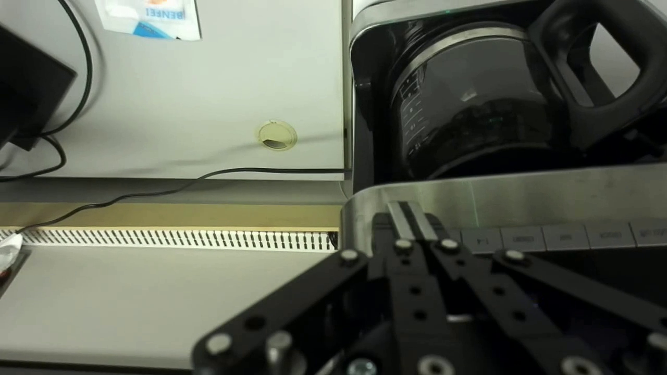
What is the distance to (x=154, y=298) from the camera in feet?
2.081

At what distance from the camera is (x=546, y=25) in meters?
0.286

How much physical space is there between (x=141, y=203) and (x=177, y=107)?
0.203 meters

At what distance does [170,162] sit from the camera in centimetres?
75.9

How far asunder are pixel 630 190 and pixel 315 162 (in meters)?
0.581

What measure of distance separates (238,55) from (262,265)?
0.347 meters

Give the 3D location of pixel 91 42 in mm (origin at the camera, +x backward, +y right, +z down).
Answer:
(-584, -368, -224)

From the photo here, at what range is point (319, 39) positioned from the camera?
21.77 inches

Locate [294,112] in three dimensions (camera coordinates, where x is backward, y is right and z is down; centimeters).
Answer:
(-64.9, -6.7, -13.1)

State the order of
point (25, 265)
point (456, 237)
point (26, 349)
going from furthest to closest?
point (25, 265), point (26, 349), point (456, 237)

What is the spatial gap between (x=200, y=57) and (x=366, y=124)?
1.177ft

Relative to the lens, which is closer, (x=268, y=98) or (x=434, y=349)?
(x=434, y=349)

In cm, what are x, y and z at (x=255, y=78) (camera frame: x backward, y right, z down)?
(-60.8, -12.5, -17.6)

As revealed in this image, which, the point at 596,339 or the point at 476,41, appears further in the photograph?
the point at 476,41

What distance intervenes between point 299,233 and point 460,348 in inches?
22.59

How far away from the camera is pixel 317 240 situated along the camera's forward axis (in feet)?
2.145

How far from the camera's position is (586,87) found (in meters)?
0.297

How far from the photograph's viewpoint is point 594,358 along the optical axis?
7.5 centimetres

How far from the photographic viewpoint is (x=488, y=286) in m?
0.101

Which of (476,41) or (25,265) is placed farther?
(25,265)

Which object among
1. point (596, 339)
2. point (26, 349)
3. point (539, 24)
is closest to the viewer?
point (596, 339)

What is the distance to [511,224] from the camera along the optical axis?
0.180 meters

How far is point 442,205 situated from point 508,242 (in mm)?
34
